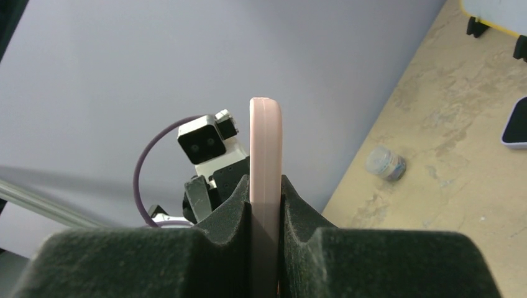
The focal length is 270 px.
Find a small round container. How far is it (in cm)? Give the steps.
Pixel: (384, 162)
Opposite edges: (369, 155), (403, 173)
Apparent size = sqrt((403 - 369)**2 + (173 - 155)**2) = 38 px
True size ~ 7.1 cm
Depth = focal length * true size / apparent size = 270 * 7.1 / 38 = 50.4 cm
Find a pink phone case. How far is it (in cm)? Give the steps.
Pixel: (266, 113)
Opposite edges: (249, 197), (279, 197)
Apparent size = 279 - 249 = 30 px
True size ~ 1.1 cm
Depth = focal length * true size / apparent size = 270 * 1.1 / 30 = 9.9 cm
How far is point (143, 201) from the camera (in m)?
0.761
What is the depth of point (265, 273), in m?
0.091
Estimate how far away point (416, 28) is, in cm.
70.9
